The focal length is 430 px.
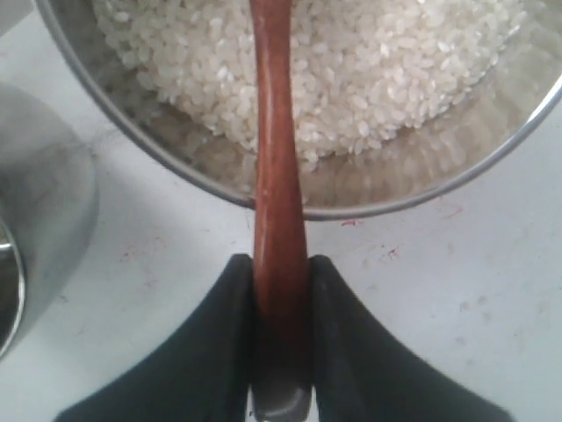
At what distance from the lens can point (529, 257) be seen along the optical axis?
8.13 inches

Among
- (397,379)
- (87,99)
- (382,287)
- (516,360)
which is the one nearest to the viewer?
(397,379)

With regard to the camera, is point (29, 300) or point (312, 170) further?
point (312, 170)

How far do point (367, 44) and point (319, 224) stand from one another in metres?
0.083

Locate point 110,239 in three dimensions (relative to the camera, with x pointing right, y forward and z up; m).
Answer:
(-0.066, 0.169, -0.018)

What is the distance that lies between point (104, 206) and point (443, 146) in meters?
0.121

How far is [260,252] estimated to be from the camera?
0.335 ft

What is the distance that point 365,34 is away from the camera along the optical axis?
12.1 centimetres

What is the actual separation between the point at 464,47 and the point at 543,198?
0.363 ft

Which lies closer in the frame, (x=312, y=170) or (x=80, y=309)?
(x=312, y=170)

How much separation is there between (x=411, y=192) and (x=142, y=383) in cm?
7.7

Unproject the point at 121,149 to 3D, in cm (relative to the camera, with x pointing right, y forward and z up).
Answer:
(-5.8, 16.1, 1.6)

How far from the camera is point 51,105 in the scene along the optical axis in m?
0.151

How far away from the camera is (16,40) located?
0.145 metres

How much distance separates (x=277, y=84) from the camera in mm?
101

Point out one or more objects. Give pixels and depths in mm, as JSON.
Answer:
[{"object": "steel cup", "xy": [44, 221], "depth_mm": 100}, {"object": "steel bowl", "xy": [413, 180], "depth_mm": 116}, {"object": "reddish-brown wooden spoon", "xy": [277, 158], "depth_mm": 101}]

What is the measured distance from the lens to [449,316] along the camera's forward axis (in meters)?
0.207

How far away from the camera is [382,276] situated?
0.195 metres
